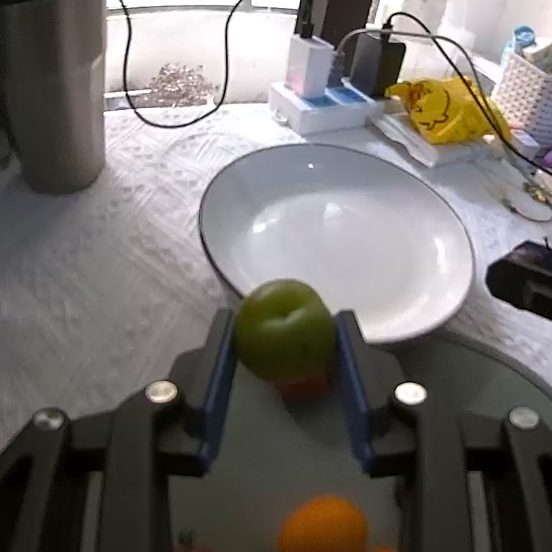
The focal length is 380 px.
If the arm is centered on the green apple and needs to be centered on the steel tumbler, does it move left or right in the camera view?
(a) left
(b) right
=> (a) left
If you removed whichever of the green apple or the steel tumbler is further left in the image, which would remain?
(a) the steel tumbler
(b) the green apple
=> (b) the green apple
